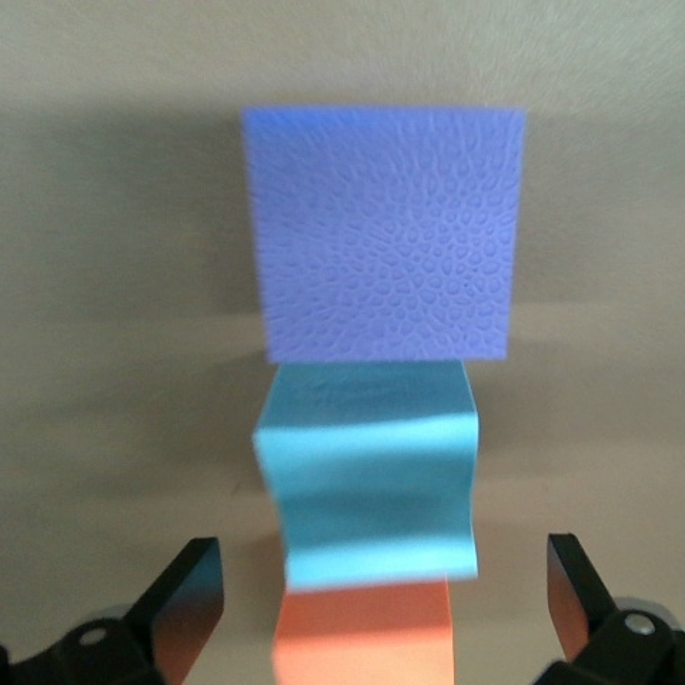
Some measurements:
[request] What is the distance between the camera and the purple block seen at 384,206?
[reply] Approx. 12.8cm.
[request] I'm about to grab the blue block seen at 366,445. How wide is it?
[reply] Approx. 5.3cm.
[request] how wide would u say the purple block seen at 384,206 is
[reply] Approx. 6.0cm.
